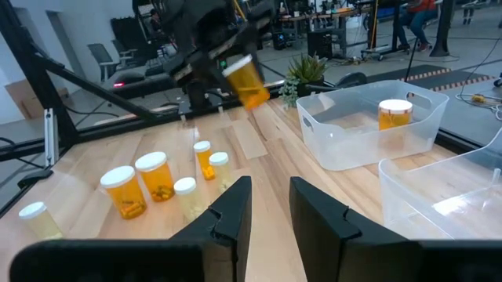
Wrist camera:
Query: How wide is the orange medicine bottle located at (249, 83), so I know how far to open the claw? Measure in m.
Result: Around 0.040 meters, I'd say.
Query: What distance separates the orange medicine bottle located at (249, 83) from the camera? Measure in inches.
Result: It's 13.6 inches away.
